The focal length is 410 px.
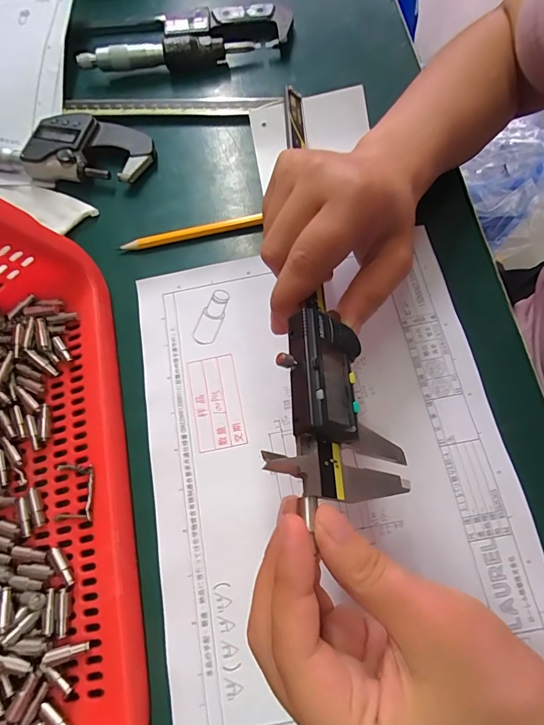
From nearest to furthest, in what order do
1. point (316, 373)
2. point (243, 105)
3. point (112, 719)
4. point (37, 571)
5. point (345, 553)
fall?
point (345, 553) → point (316, 373) → point (112, 719) → point (37, 571) → point (243, 105)

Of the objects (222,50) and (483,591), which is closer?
(483,591)

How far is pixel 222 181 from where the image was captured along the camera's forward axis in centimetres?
31.8

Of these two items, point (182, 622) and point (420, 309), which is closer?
point (182, 622)

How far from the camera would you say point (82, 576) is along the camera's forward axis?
22.9 cm

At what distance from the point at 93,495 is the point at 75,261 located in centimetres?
14.9

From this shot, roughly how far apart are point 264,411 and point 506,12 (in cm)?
31.7

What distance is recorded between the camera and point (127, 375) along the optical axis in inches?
10.97

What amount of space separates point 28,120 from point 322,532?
388 millimetres

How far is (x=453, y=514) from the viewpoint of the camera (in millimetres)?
233

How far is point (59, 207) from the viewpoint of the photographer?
1.031 feet

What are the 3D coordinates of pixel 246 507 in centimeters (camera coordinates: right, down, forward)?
(-1.5, 8.7, 24.5)

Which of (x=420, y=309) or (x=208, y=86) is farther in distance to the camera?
(x=208, y=86)

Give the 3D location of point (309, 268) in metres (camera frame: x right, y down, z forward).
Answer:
(0.017, -0.043, 0.188)

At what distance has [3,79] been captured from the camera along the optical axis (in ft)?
1.109

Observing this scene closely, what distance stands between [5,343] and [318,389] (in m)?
0.221

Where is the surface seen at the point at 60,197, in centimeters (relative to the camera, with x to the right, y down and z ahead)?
(-16.4, -12.8, 31.8)

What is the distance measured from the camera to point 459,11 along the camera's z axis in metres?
1.539

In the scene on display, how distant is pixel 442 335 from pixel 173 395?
7.05 inches

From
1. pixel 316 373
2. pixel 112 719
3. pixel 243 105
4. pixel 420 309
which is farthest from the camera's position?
pixel 243 105

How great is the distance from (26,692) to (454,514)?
24.1 centimetres

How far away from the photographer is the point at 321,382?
0.168m

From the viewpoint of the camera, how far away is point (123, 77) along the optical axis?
0.357 meters
